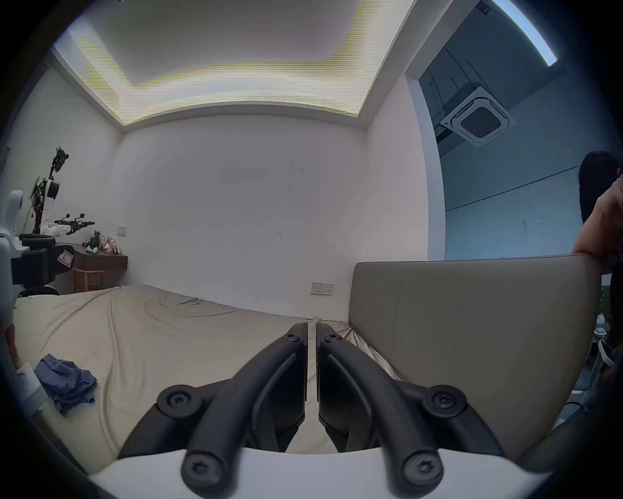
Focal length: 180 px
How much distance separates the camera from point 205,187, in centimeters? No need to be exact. 143 cm.
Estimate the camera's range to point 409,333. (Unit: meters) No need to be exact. 0.61 m.
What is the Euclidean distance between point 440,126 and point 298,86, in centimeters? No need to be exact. 325 cm.
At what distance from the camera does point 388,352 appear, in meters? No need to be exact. 0.73 m.
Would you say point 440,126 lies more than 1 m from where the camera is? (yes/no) Yes.
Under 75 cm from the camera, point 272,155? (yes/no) No.
